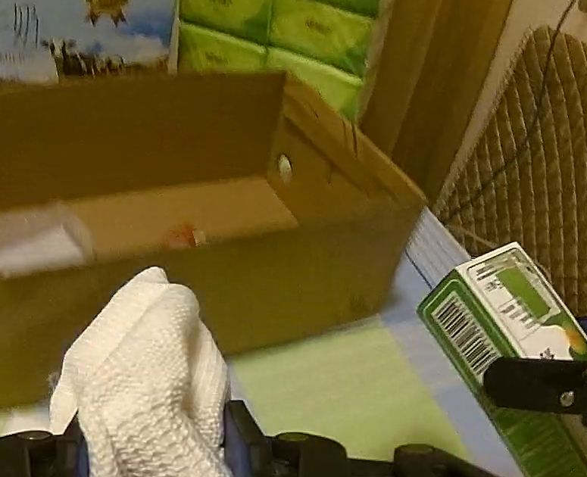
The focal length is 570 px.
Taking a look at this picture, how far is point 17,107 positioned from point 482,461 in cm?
46.2

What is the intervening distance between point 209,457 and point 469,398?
381 mm

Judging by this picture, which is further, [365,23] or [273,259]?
[365,23]

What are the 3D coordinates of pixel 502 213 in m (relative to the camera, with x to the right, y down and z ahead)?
(0.392, -0.050, 1.002)

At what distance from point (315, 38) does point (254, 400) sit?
18.05 inches

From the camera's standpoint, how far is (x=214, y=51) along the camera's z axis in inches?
28.60

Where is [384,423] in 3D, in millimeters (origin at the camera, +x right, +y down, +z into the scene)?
(72, 136, 407)

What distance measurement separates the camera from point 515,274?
227 mm

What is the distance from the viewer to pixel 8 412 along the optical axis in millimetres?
329

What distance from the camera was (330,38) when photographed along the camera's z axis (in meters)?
0.662

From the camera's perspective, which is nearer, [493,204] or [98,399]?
[98,399]

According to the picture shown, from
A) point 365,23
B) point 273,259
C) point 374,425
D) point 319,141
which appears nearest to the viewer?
point 273,259

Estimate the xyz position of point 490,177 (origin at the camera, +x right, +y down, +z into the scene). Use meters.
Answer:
(0.374, -0.115, 1.017)

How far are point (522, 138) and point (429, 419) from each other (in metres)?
0.687

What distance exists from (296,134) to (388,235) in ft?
0.578

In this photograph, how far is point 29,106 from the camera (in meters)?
0.414

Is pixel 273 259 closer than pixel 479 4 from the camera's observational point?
Yes

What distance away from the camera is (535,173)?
0.938 metres

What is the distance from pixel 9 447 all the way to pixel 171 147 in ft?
1.498

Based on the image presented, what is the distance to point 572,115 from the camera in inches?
33.98

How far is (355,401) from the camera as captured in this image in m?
0.417

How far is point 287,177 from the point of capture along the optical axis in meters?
0.570

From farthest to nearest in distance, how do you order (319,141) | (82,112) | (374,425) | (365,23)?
(365,23) > (319,141) > (82,112) > (374,425)
